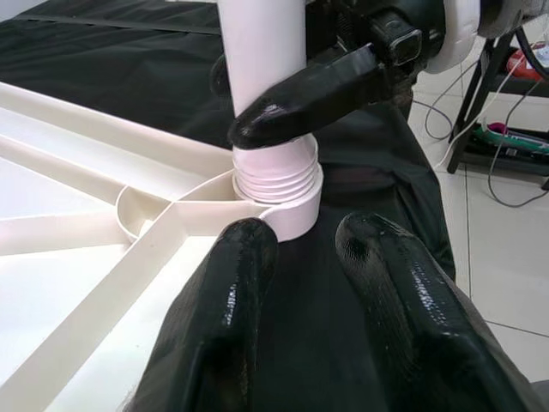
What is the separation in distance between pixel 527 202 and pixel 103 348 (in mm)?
1233

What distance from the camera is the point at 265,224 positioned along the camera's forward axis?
3.71 inches

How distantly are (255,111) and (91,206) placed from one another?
16.1 cm

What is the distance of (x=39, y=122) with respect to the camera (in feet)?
1.075

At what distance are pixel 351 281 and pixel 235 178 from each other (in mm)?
129

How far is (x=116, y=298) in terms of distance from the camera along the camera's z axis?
170 mm

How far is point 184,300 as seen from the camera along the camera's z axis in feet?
0.218

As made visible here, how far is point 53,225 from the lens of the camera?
20.5cm

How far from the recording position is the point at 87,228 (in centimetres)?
20.7

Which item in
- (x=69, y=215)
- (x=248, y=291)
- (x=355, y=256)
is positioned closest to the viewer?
(x=248, y=291)

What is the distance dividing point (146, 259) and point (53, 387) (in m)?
0.066

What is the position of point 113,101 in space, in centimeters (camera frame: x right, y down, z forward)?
(-17.4, -11.1, 37.0)

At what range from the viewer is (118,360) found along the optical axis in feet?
0.521

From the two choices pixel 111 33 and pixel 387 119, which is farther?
pixel 111 33

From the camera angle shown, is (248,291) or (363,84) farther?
(363,84)

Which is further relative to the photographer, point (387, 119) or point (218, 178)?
point (387, 119)

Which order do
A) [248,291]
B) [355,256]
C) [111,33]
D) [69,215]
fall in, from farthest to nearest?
[111,33] → [69,215] → [355,256] → [248,291]

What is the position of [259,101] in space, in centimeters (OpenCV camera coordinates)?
(-0.8, -4.4, 14.8)

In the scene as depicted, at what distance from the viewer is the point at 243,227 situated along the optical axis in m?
0.089

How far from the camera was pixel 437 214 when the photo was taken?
0.815ft

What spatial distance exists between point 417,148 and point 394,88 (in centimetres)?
14.5

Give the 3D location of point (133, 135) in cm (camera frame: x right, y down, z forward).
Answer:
(-11.2, -5.5, 27.0)

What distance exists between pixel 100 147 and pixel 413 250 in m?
0.285
